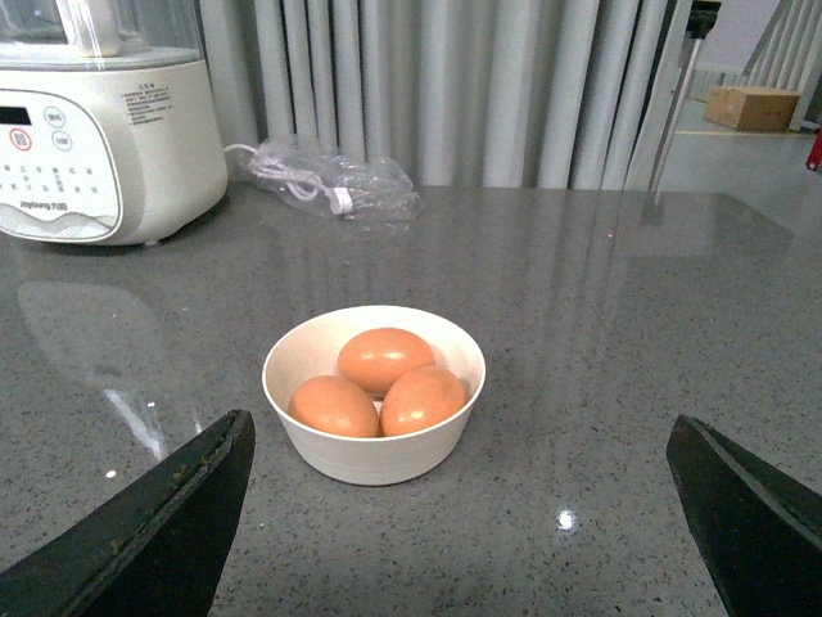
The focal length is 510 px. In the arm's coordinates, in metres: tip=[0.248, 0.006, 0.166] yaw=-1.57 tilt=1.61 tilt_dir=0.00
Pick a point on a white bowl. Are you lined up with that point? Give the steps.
White bowl: pixel (374, 442)
Going straight down, the gripper lands: below the picture
Gap right in the picture ~ -0.026 m
Gap up in the picture ~ 0.097 m
Picture right, in the arm's axes = (cos(yaw), sin(yaw)) = (cos(-1.57), sin(-1.57)) = (0.001, -1.000)
Picture up, in the arm's axes = (-sin(yaw), cos(yaw)) = (1.000, 0.001)
Move = gap right * picture right + gap up * picture up = -0.026 * (0.001, -1.000) + 0.097 * (1.000, 0.001) = (0.097, 0.026) m
Goal = tip + move = (0.248, 0.006) + (0.097, 0.026) = (0.345, 0.032) m
Length of the move = sqrt(0.097**2 + 0.026**2) = 0.100 m
Lined up (within 0.02 m)? 0.100 >= 0.02, so no
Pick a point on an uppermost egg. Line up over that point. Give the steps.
Uppermost egg: pixel (384, 360)
Going straight down, the gripper lands: below the picture
Gap right in the picture ~ -0.025 m
Gap up in the picture ~ 0.169 m
Picture right, in the arm's axes = (cos(yaw), sin(yaw)) = (cos(-1.57), sin(-1.57)) = (0.001, -1.000)
Picture up, in the arm's axes = (-sin(yaw), cos(yaw)) = (1.000, 0.001)
Move = gap right * picture right + gap up * picture up = -0.025 * (0.001, -1.000) + 0.169 * (1.000, 0.001) = (0.169, 0.025) m
Goal = tip + move = (0.248, 0.006) + (0.169, 0.025) = (0.417, 0.031) m
Length of the move = sqrt(0.169**2 + 0.025**2) = 0.171 m
Already lined up (within 0.02 m)? 0.171 >= 0.02, so no
